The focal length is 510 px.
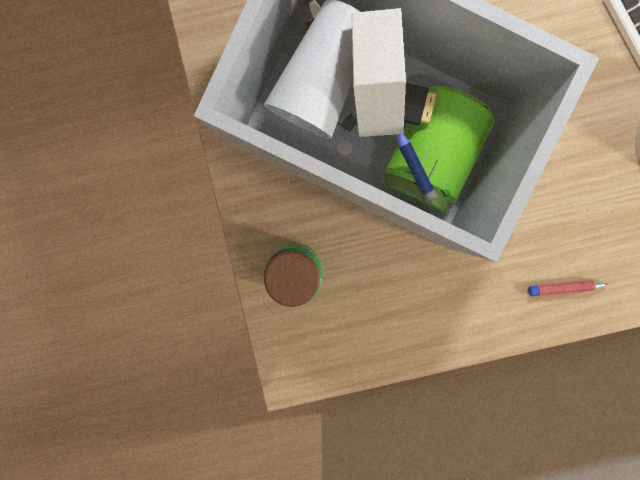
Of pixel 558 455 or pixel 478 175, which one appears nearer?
pixel 478 175

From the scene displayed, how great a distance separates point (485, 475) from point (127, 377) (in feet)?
3.55

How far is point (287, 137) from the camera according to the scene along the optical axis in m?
0.62

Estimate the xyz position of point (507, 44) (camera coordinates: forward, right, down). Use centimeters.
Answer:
(47.6, 17.4, -18.2)

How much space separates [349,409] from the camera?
4.978 feet

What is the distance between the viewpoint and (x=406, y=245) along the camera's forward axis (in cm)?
62.9

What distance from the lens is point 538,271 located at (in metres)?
0.63

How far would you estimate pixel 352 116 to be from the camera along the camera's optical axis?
593mm

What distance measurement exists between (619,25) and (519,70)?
0.20 metres

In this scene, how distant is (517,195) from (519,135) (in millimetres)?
99

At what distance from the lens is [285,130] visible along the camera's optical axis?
2.031 feet

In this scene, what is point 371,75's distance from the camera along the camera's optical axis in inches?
17.28

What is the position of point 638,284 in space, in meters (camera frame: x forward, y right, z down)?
(0.632, 0.393, 0.055)

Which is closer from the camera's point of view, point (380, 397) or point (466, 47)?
point (466, 47)

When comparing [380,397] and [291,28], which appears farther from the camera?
[380,397]

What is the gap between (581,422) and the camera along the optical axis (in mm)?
1140

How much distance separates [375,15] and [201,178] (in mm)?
1168

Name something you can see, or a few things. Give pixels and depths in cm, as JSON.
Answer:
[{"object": "cup", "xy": [318, 73], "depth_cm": 47.7}, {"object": "jar", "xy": [293, 275], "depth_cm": 51.9}]
